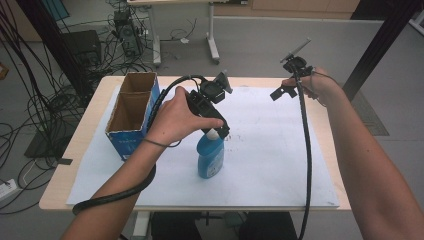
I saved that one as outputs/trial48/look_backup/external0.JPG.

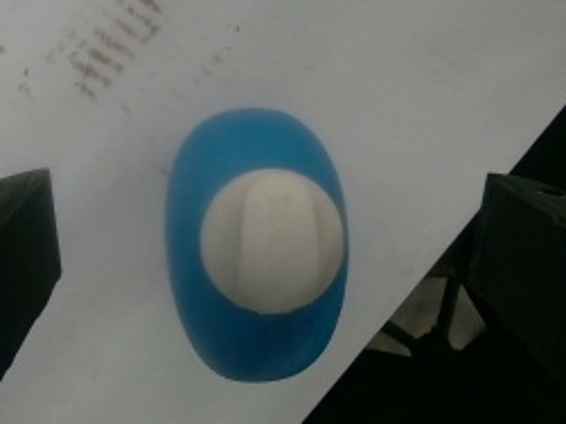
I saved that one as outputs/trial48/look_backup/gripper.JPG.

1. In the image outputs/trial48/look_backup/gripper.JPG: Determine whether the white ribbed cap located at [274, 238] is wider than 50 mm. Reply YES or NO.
NO.
